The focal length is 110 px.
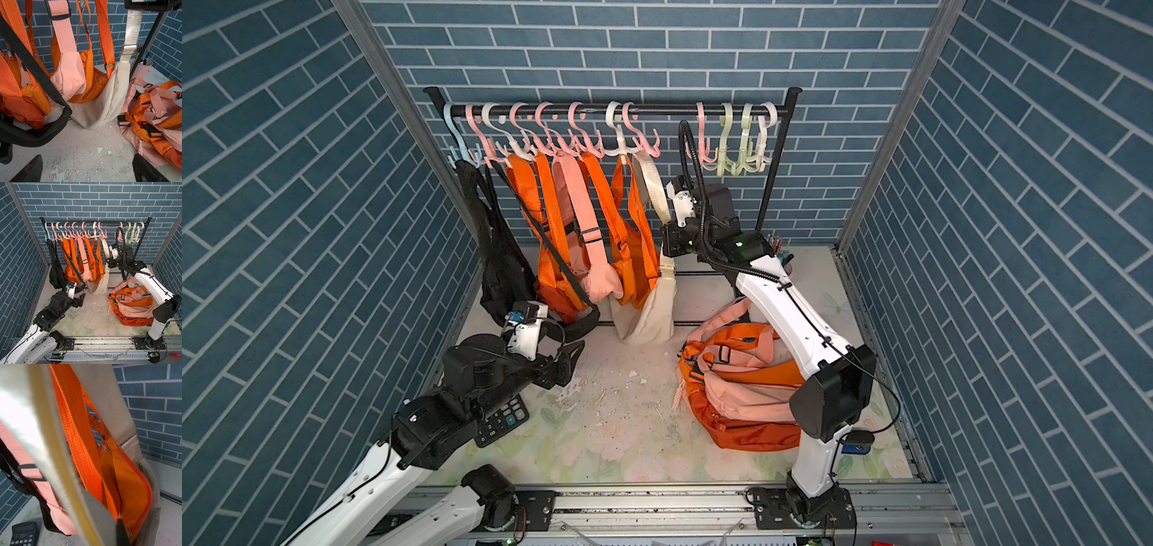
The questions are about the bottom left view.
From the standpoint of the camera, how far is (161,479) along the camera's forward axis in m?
0.401

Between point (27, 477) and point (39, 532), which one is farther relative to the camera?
point (39, 532)

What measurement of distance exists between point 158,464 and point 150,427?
0.160 meters

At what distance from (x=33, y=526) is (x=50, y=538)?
8.4cm

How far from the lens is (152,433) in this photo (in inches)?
15.82

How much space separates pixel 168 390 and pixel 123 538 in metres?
0.345

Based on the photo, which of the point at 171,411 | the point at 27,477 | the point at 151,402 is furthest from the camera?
the point at 151,402

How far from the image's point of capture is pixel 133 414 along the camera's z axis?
15.83 inches

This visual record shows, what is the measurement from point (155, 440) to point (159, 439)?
22 mm

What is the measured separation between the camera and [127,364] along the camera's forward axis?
29.9 cm

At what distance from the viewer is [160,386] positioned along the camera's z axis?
0.275 metres

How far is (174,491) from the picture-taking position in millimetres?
357

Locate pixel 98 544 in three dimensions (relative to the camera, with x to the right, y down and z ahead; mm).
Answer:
(5, 47, 60)

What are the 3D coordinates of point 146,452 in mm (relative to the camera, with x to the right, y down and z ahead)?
(277, -9, 510)

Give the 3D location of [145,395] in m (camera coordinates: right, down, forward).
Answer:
(0.166, -0.168, 0.319)

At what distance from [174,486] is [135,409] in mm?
303

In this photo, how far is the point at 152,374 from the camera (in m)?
0.271

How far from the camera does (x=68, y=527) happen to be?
0.223 metres

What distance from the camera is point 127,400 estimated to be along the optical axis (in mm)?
376

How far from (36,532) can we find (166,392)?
0.657m

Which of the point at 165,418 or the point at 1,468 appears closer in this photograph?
the point at 165,418

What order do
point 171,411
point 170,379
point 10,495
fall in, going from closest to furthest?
point 170,379 < point 171,411 < point 10,495

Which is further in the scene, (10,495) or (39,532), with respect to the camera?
(10,495)
